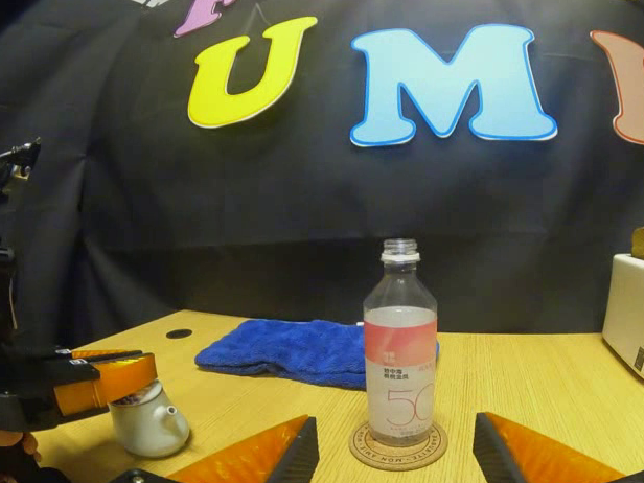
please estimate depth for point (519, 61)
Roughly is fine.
18 in

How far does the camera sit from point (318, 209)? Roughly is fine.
25 in

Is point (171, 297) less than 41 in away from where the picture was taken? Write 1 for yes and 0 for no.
1

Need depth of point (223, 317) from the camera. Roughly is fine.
29 in

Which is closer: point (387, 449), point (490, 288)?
point (387, 449)

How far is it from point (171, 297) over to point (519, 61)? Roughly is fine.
37 in

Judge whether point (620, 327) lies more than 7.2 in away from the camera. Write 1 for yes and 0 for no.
1

